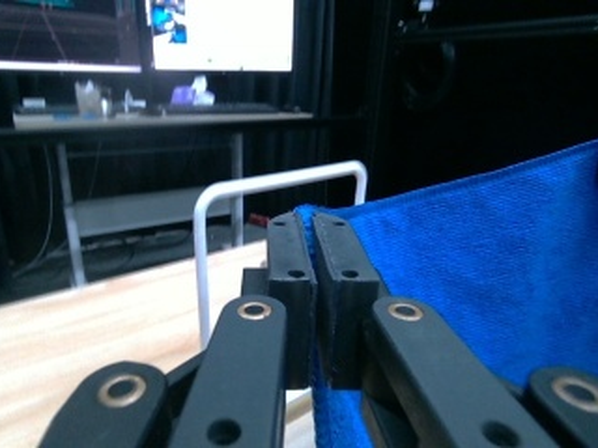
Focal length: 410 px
[request] How far off is pixel <105, 178> from whoever took this picture in m? Tell me briefly.
[reply] Depth: 1.88 meters.
[request] please estimate depth for pixel <133, 196>
I need it in m. Tell me briefly.
[reply] 1.68 meters or so.
[request] What's the camera's distance to pixel <66, 374> in m? Answer in a sentence.
[reply] Its depth is about 0.35 meters.
[request] Tell me how far into the scene pixel <322, 30> sits, measured from the camera. I need it in m. Answer in a sentence.
[reply] Pixel <322, 30> sits about 2.47 meters away.
